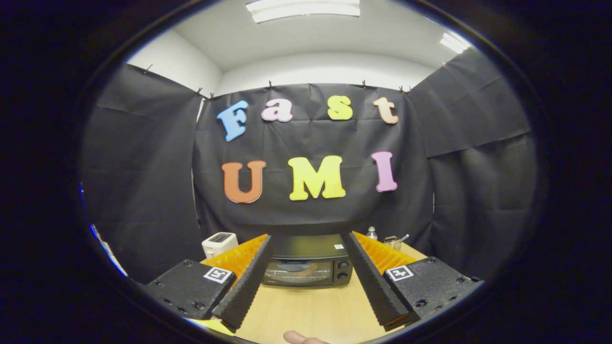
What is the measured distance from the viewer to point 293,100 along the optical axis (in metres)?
1.139

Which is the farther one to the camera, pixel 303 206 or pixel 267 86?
pixel 267 86

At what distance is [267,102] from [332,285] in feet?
4.681

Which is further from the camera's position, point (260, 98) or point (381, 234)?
point (260, 98)

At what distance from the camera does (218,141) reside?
1.056m

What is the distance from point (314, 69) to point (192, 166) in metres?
1.599

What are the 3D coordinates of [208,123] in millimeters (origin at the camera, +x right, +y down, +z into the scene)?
(-878, -543, 1067)

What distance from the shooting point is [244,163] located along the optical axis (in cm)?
101.4

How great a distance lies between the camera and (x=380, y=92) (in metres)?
1.161

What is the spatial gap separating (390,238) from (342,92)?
4.288 feet

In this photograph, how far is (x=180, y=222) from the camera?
77.3 centimetres

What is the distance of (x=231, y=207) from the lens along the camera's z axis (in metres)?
0.931

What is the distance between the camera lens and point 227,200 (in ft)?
3.092

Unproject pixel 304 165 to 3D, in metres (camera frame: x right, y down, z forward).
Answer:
(-0.036, -0.098, 1.020)

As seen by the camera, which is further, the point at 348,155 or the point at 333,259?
the point at 348,155

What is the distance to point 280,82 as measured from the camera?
48.27 inches

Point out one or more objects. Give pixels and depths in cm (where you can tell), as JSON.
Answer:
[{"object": "small clear bottle", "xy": [371, 233]}, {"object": "person", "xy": [298, 338]}, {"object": "white toaster", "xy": [219, 244], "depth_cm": 56.3}, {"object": "handle", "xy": [405, 237], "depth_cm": 59.2}, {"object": "black toaster oven", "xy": [308, 264], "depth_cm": 42.2}, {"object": "wooden table", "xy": [311, 310]}]

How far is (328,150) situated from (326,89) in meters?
0.673
